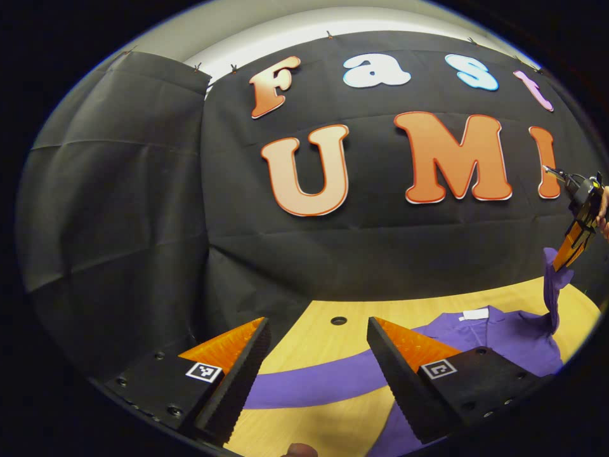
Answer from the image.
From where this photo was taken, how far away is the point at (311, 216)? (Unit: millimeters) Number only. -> 698
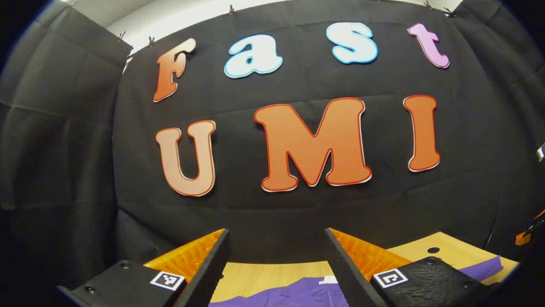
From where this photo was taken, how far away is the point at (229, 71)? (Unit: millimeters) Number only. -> 709
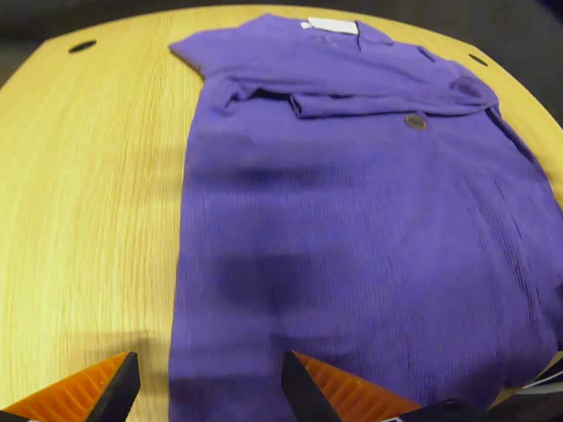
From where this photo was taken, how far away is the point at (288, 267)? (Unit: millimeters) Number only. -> 187
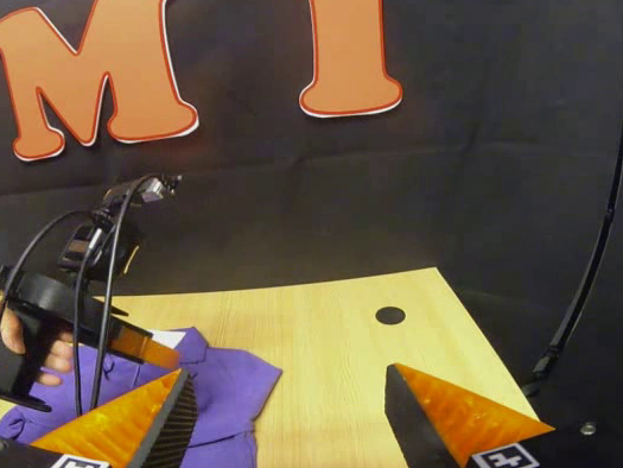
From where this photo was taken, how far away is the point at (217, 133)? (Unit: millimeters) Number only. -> 558
